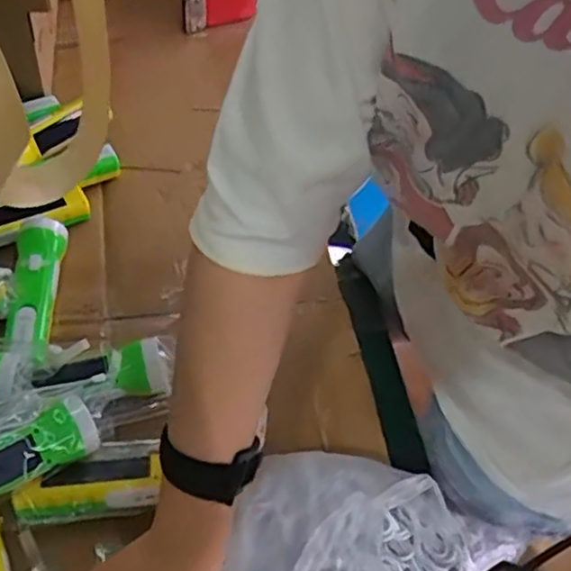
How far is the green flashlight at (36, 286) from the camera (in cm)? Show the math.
Edges: (46, 218), (21, 345)
Real span ~ 13.5 cm
Span in pixels = sqrt((46 - 21)**2 + (345 - 218)**2) = 129 px
Focal length ~ 670 px
Distance = focal length * real span / span in pixels = 670 * 13.5 / 129 = 70.1 cm
